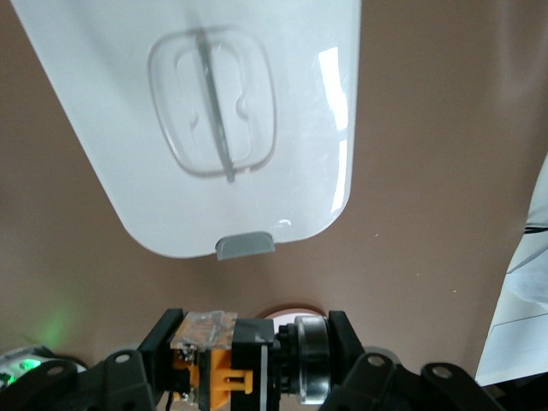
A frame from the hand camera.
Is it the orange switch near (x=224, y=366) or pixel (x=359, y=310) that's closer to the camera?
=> the orange switch near (x=224, y=366)
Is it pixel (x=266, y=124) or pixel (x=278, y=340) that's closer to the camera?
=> pixel (x=278, y=340)
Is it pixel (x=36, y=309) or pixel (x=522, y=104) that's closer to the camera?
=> pixel (x=522, y=104)
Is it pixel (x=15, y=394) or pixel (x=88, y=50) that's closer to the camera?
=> pixel (x=15, y=394)
